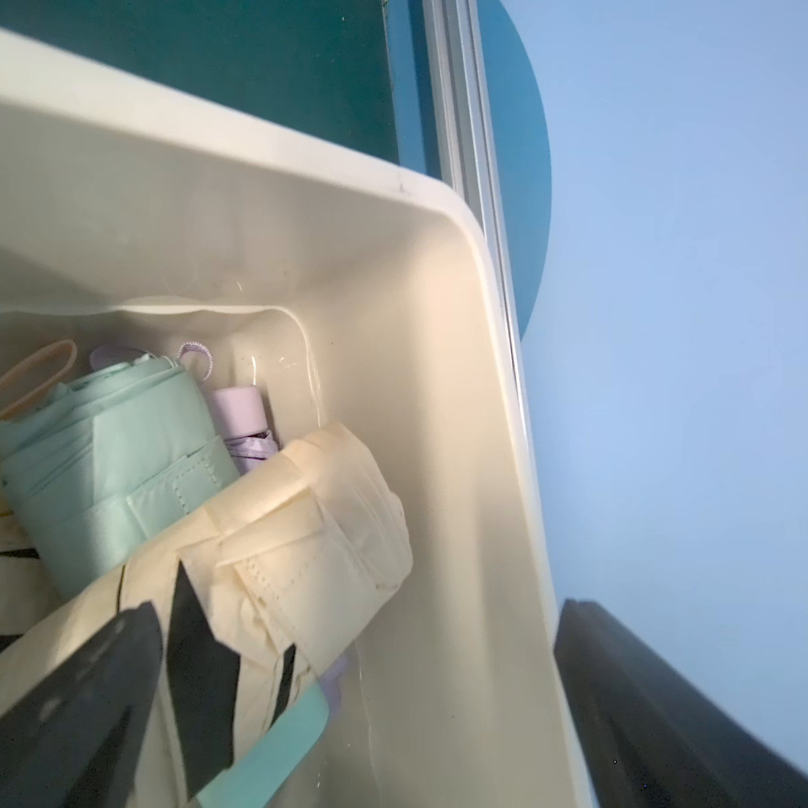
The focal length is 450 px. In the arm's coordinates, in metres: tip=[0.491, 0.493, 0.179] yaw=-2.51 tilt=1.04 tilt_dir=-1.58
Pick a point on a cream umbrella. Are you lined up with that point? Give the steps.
Cream umbrella: pixel (301, 531)
Spot straight below the gripper: (272, 623)
Error right in the picture ≈ 0.007 m
Error up in the picture ≈ 0.021 m
Picture right, in the arm's axes = (cos(yaw), sin(yaw)) = (cos(-2.51), sin(-2.51)) = (-0.807, -0.590)
Picture up, in the arm's axes = (-sin(yaw), cos(yaw)) = (0.590, -0.807)
Move = error right × picture right + error up × picture up = 0.007 × (-0.807, -0.590) + 0.021 × (0.590, -0.807) = (0.007, -0.021) m
New position = tip + move = (0.491, 0.493) + (0.007, -0.021) = (0.498, 0.472) m
Distance to move = √(0.007² + (-0.021)²) = 0.022 m
Lined up (within 0.02 m)? 0.022 ≥ 0.02, so no
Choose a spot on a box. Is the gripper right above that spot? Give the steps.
Box: pixel (407, 314)
Spot straight below the gripper: (272, 623)
Error right in the picture ≈ 0.061 m
Error up in the picture ≈ 0.103 m
Picture right, in the arm's axes = (cos(yaw), sin(yaw)) = (cos(-2.51), sin(-2.51)) = (-0.807, -0.590)
Picture up, in the arm's axes = (-sin(yaw), cos(yaw)) = (0.590, -0.807)
Move = error right × picture right + error up × picture up = 0.061 × (-0.807, -0.590) + 0.103 × (0.590, -0.807) = (0.012, -0.119) m
New position = tip + move = (0.491, 0.493) + (0.012, -0.119) = (0.503, 0.374) m
Distance to move = √(0.012² + (-0.119)²) = 0.120 m
Lined up (within 0.02 m)? 0.120 ≥ 0.02, so no
